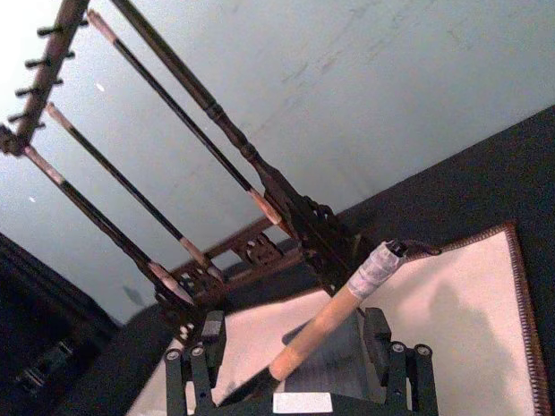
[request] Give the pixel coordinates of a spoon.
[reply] Not in view.
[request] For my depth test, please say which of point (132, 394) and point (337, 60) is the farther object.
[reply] Point (132, 394).
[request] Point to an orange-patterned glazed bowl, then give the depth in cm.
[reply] Not in this picture.
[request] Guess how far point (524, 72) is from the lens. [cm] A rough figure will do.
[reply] Roughly 33 centimetres.
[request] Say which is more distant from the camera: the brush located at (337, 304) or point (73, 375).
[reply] Point (73, 375).
